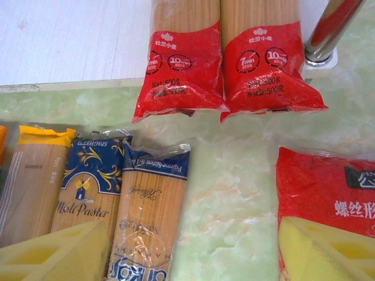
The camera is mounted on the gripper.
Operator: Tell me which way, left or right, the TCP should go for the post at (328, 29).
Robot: Right.
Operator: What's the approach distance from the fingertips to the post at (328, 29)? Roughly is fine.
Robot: About 5 inches.
